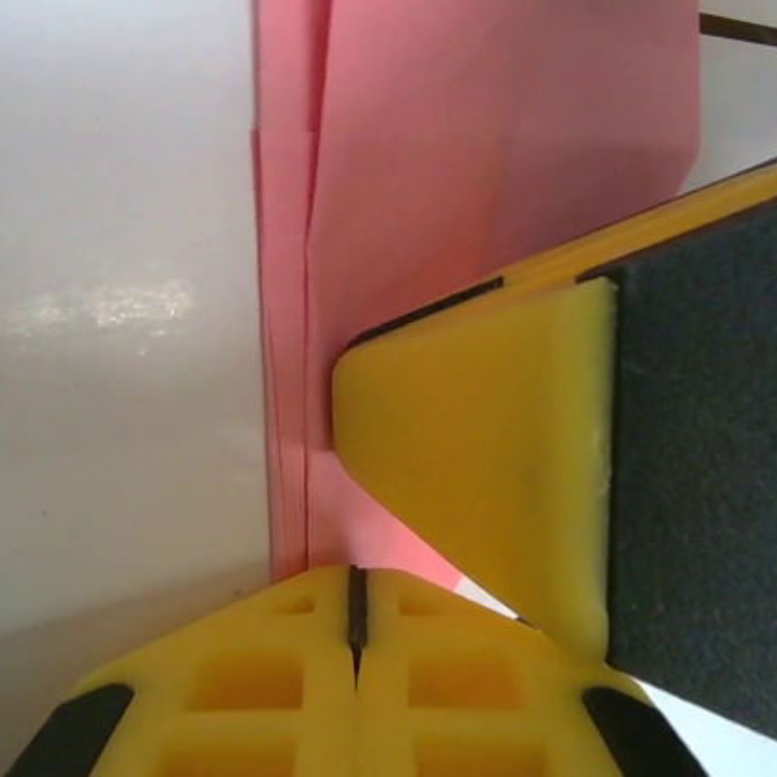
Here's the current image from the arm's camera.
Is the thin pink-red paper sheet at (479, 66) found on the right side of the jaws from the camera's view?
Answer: yes
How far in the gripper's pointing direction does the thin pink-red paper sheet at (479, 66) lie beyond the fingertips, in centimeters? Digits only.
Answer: 4.4
